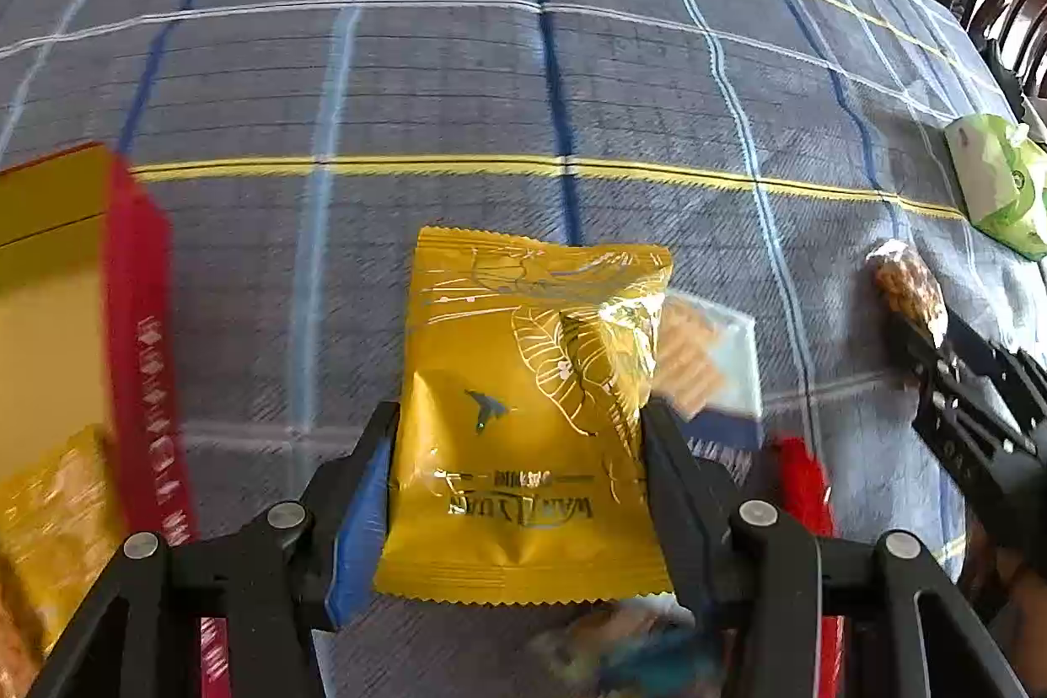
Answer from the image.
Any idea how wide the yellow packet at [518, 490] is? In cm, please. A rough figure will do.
Around 5 cm
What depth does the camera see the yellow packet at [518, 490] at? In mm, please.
Around 102 mm
